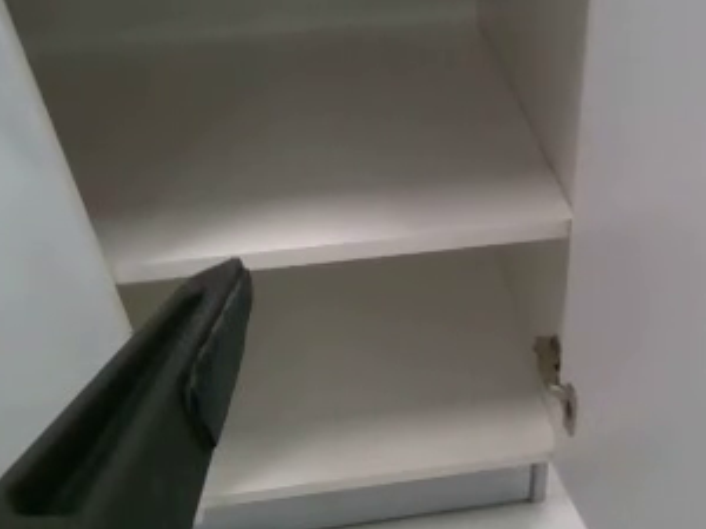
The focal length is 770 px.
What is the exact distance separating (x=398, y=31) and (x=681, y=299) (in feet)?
1.88

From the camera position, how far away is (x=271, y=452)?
0.80m

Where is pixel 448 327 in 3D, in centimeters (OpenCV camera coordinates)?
(11.1, 7.4, 88.6)

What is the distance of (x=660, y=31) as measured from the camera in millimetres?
426

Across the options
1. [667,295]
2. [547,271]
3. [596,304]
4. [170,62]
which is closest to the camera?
[667,295]

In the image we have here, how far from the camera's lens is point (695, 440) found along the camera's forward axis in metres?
0.46

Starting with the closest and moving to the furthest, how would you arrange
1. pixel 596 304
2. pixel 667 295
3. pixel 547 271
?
pixel 667 295 → pixel 596 304 → pixel 547 271

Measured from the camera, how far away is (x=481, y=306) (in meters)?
0.90

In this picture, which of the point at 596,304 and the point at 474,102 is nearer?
the point at 596,304

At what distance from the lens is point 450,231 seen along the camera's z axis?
24.10 inches

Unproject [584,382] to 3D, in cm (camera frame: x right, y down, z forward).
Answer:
(20.0, 10.2, 64.2)

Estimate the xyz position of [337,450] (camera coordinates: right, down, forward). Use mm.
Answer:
(-14, 189, 786)

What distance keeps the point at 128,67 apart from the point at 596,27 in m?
0.57

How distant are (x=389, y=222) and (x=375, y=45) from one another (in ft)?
1.14

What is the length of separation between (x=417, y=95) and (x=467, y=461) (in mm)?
375

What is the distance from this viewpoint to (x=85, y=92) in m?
0.87

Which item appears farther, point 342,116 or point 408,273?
point 408,273

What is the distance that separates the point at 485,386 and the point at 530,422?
0.07 metres

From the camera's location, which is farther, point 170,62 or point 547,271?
point 170,62

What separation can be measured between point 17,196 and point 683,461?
0.49m

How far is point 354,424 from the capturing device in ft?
2.66

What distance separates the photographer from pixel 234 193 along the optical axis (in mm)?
685

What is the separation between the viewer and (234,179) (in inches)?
27.80
